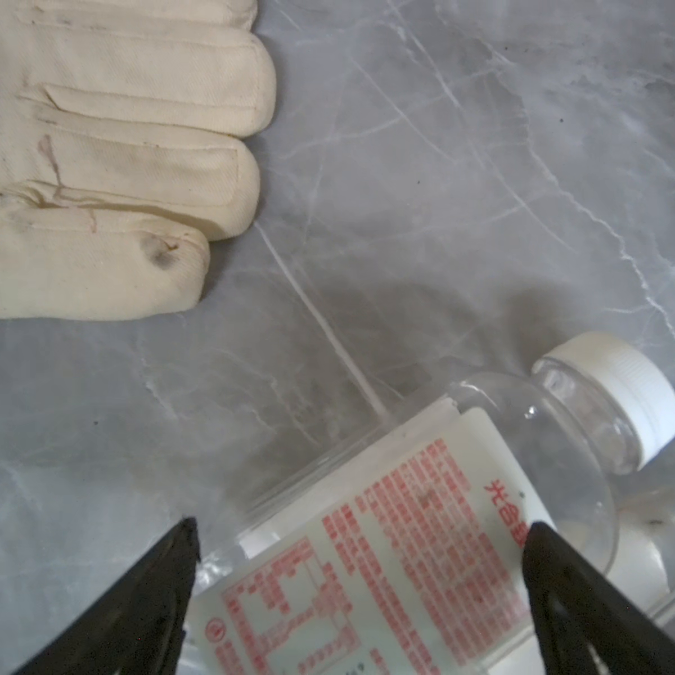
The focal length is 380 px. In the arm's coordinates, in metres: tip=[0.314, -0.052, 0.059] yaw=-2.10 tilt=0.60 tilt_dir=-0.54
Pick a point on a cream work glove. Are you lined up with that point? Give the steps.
Cream work glove: pixel (25, 163)
Going straight down, the gripper lands at: (354, 551)
Offset right in the image ≈ -0.117 m
Offset up in the image ≈ 0.112 m
Image right, in the arm's axes = (cos(yaw), sin(yaw)) = (cos(-2.10), sin(-2.10)) = (-0.505, -0.863)
Image up, in the arm's axes = (-sin(yaw), cos(yaw)) = (0.863, -0.505)
Move = offset right × image right + offset up × image up = -0.117 × (-0.505, -0.863) + 0.112 × (0.863, -0.505) = (0.156, 0.044) m
New position = tip + move = (0.314, -0.052) + (0.156, 0.044) = (0.470, -0.008) m
Length of the move = √(0.156² + 0.044²) = 0.162 m
Lined up (within 0.02 m)? 0.162 ≥ 0.02, so no
